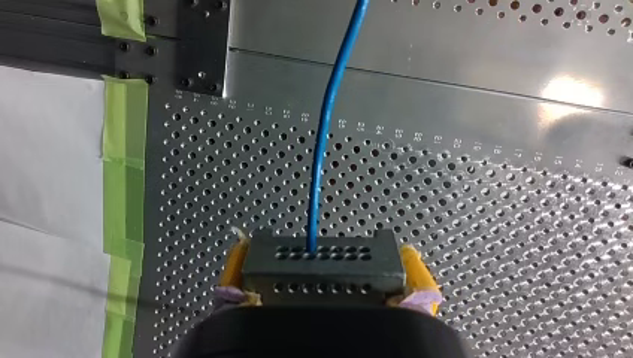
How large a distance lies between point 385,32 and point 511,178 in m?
0.197

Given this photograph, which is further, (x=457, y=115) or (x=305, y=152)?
(x=305, y=152)

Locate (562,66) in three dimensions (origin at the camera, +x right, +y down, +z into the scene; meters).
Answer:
(0.230, -0.118, 0.425)

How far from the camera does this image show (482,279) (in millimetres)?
502

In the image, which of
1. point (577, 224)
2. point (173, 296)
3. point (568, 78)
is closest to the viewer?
point (568, 78)

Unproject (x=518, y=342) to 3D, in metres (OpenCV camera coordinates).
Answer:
(0.229, 0.172, 0.515)

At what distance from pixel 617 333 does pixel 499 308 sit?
129mm

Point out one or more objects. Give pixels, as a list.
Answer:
- dark connector (324, 261)
- blue cable (321, 149)

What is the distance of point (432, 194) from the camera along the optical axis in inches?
18.88

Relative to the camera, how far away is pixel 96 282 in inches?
22.68

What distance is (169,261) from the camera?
549 millimetres

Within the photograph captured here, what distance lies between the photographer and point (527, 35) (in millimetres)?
422

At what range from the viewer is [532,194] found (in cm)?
46.4

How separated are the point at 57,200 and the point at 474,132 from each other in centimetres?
48.8

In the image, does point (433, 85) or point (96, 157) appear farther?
point (96, 157)

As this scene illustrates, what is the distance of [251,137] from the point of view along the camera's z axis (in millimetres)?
488

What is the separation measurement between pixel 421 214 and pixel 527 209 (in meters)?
0.107

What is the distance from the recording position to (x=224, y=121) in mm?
487
